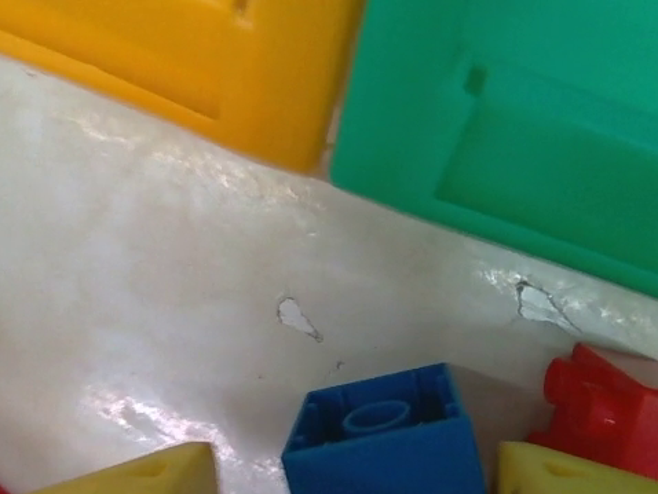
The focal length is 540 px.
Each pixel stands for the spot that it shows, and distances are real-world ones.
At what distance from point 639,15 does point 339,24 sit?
0.247ft

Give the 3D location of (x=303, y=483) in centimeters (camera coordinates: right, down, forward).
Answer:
(-0.4, 3.8, 8.5)

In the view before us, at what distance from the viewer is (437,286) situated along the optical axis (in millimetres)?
115

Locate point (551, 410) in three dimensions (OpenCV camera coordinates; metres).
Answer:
(0.048, 0.035, 0.114)

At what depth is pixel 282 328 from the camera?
119mm

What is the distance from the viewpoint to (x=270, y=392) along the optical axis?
0.393 feet

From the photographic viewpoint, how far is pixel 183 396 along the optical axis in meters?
0.122

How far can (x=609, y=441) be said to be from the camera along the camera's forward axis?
0.282 ft

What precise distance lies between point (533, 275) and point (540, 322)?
0.033 feet

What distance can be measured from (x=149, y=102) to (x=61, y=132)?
48 millimetres

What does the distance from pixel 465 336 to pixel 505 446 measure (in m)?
0.033

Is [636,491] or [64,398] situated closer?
[636,491]

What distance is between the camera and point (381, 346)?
0.117 metres

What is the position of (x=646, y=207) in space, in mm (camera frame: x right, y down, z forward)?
(43, -5, 71)

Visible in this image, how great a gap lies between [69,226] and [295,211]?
0.166 ft

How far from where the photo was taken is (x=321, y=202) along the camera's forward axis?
11.6 centimetres

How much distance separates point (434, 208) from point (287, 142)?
0.077 feet

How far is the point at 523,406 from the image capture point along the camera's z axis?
0.114 metres

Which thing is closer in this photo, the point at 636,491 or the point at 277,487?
the point at 636,491

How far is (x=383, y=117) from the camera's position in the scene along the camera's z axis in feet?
0.224

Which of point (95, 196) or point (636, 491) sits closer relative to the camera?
point (636, 491)
